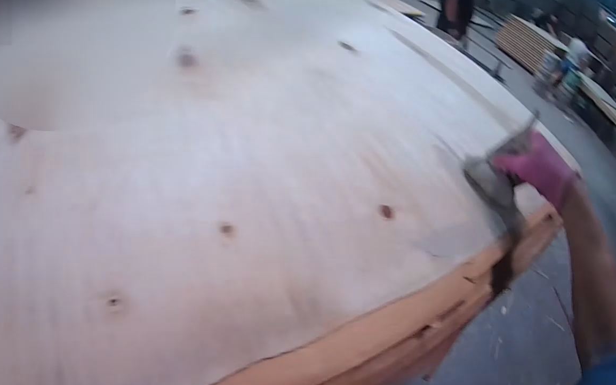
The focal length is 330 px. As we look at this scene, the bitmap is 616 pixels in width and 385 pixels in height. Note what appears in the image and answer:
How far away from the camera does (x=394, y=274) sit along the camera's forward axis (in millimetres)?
320

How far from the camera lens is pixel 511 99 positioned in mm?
779

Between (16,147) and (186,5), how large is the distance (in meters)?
0.58

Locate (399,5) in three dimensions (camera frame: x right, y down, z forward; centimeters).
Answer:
(262.1, -502.4, 762.2)

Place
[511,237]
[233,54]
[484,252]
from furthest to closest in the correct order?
[233,54] → [511,237] → [484,252]

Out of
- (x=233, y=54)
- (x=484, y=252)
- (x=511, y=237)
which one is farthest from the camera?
(x=233, y=54)

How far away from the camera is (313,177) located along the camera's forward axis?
0.38 meters

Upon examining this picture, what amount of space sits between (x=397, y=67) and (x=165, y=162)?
53.7 cm

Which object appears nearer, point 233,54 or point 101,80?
point 101,80

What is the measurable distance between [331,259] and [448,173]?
0.800 ft

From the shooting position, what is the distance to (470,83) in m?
0.74

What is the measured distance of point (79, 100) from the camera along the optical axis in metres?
0.39

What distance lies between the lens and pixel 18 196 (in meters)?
0.27

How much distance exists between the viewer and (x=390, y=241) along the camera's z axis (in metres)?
0.35

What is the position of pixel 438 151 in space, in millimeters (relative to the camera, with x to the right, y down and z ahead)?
(206, -63, 481)

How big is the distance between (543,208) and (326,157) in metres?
0.40

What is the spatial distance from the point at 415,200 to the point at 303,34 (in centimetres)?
47.2

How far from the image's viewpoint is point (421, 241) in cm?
35.5

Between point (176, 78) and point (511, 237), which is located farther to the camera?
point (176, 78)

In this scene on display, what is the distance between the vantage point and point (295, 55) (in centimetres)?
59.3

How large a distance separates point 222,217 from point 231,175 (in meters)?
0.06

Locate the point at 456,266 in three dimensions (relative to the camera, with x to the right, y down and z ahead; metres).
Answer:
(0.173, 0.084, 0.343)
